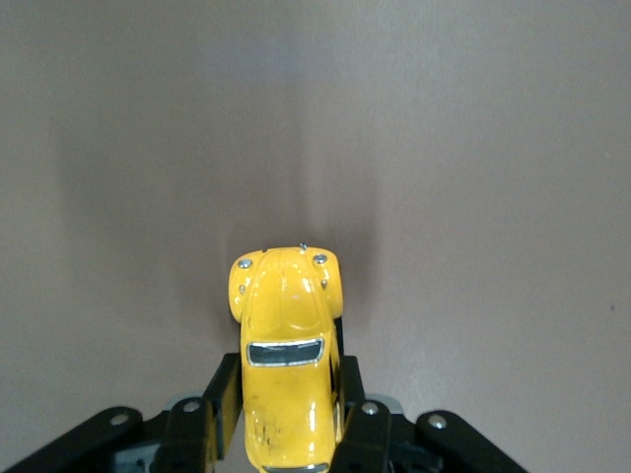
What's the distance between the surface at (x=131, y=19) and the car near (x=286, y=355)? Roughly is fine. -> It's about 154 mm.
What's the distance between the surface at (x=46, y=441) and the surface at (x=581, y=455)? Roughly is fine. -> It's about 252 mm.
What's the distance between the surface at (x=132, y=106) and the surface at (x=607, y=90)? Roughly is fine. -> It's about 206 mm.
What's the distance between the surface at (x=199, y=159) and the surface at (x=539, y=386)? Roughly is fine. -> It's about 187 mm.
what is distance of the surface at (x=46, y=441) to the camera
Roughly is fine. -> Depth: 177 mm.
